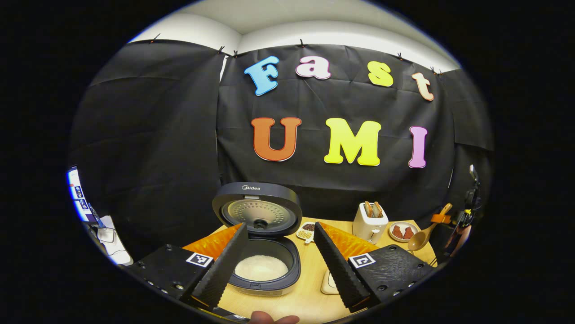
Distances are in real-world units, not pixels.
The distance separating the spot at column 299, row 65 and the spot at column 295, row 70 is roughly 1.8 inches.
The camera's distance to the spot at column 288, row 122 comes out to 31.6 inches.
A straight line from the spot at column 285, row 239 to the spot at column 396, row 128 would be 34.2 inches long.
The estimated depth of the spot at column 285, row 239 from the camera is 15.2 inches.
